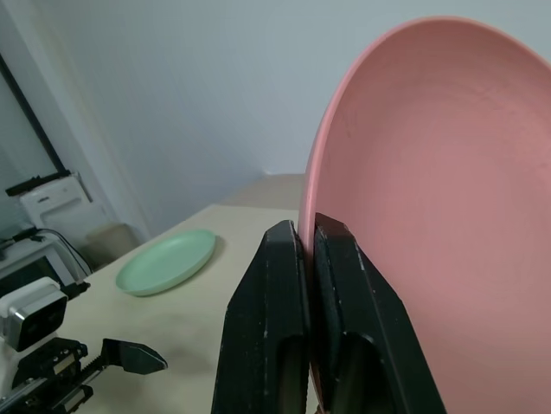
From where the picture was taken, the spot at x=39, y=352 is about 268 millimeters away.
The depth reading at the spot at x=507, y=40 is 144 millimeters.
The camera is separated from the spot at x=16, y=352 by 258 millimeters.
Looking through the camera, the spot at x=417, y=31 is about 122 millimeters away.
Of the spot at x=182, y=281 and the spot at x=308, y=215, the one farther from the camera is the spot at x=182, y=281.
